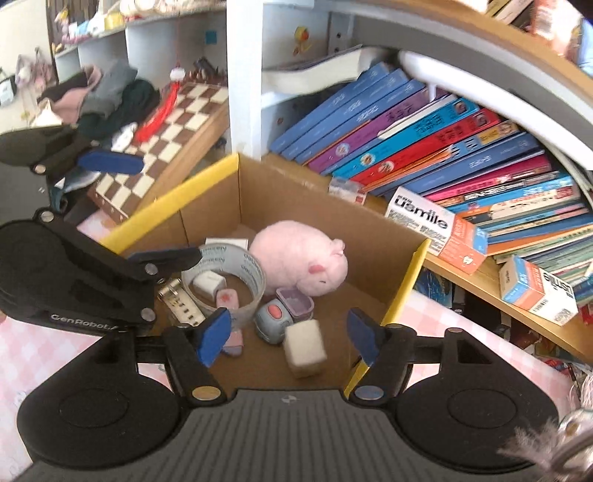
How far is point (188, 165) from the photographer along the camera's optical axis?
0.38 meters

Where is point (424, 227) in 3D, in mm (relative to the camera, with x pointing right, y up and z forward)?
(169, 24, 309)

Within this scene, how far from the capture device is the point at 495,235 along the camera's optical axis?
0.992 feet

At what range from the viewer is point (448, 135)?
27.4 cm

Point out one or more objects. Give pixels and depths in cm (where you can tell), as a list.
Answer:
- orange button (275, 312): 25.9 cm
- small purple tub (295, 302): 26.8 cm
- pink plush pig (300, 260): 26.0 cm
- pink checked cloth (56, 349)
- white charger (208, 284): 29.5 cm
- clear tape roll (237, 274)

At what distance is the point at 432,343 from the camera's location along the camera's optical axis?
0.261ft

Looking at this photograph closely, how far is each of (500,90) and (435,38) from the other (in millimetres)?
312

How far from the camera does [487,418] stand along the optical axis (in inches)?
1.52

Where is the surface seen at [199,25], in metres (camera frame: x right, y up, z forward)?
(-0.235, 0.601, 0.544)

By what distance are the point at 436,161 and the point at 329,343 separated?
10.10 inches

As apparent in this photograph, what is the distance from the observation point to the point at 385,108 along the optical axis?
30.5 cm

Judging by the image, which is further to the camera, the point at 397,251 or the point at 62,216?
the point at 62,216

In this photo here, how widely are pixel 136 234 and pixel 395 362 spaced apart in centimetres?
24.6

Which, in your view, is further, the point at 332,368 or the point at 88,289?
the point at 332,368

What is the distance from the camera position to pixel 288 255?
0.870ft

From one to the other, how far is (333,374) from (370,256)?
129mm

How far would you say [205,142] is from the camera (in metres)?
0.39

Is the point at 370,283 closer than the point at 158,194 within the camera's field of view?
Yes
